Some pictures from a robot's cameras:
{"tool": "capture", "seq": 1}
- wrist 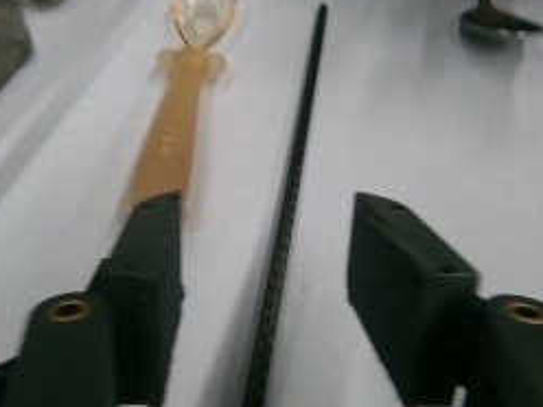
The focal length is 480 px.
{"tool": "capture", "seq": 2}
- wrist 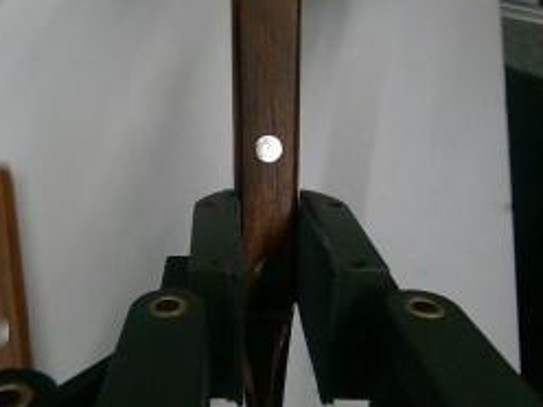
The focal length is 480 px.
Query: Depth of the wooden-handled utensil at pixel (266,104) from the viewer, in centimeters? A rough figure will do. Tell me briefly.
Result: Close to 9 cm.
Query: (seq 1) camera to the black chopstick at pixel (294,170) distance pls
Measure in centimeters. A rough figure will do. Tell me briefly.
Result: 17 cm from the camera.
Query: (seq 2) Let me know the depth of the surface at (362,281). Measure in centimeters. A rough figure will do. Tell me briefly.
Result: 8 cm or so.
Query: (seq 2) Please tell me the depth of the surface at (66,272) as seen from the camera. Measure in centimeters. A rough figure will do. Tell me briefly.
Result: I'd say 15 cm.
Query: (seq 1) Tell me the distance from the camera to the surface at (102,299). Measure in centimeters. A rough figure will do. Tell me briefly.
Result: Depth: 7 cm.
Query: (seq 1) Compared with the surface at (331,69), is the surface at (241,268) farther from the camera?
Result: No.
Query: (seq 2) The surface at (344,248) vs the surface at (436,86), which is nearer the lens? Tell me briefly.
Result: The surface at (344,248), it seems.
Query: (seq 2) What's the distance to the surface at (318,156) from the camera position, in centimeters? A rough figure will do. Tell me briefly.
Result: Depth: 19 cm.
